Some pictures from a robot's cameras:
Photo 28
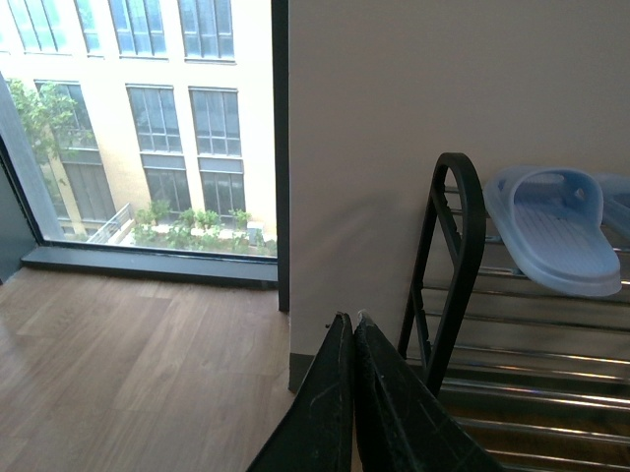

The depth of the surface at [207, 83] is 840 mm.
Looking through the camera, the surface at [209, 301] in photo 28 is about 1040 mm away.
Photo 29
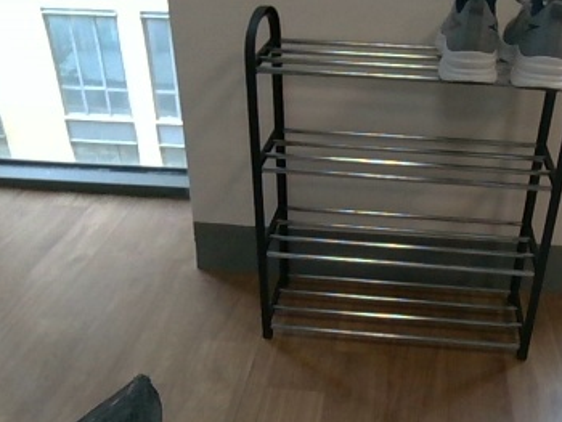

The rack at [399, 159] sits 1194 mm from the camera.
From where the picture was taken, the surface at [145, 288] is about 1306 mm away.
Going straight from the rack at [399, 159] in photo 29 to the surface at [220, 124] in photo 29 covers 337 mm.
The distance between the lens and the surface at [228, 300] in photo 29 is 1234 mm.
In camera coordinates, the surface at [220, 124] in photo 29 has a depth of 1225 mm.
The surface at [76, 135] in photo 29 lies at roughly 1830 mm from the camera.
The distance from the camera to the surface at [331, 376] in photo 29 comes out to 1020 mm.
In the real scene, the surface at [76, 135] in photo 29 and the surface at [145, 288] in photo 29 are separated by 693 mm, point to point.
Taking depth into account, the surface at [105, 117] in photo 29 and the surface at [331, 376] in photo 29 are 1071 mm apart.
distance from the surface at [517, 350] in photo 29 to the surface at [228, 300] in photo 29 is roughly 540 mm
